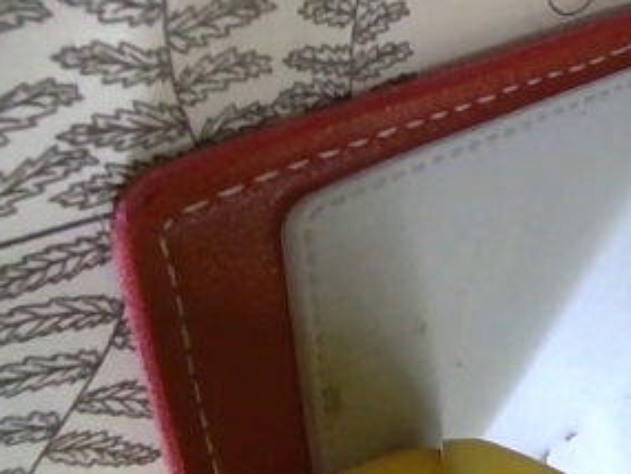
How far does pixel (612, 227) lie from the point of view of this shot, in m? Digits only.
0.098

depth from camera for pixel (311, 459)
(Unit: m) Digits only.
0.085

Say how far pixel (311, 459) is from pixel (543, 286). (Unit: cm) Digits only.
3.1

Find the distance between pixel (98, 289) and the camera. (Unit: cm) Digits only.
6.9

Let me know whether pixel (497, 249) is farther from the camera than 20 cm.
nope

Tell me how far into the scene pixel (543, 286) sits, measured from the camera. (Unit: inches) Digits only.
3.7

